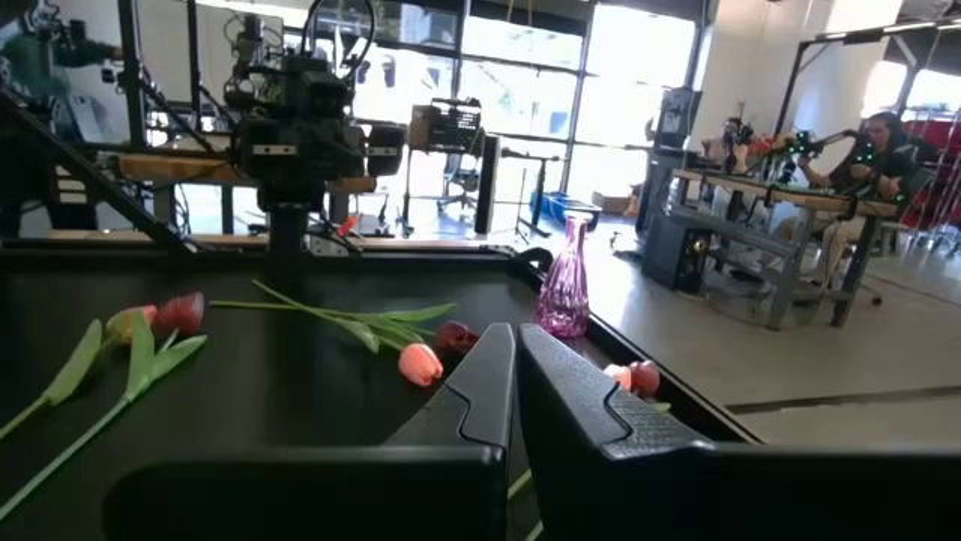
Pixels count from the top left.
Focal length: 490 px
Query: Swinging the camera left or right would put the leaf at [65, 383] closer to the centre of view. Which is it?
(a) left (b) right
Result: (a)
Query: After flipping this image so left swaps with right, is the leaf on the left or right?
(a) left (b) right
Result: (b)
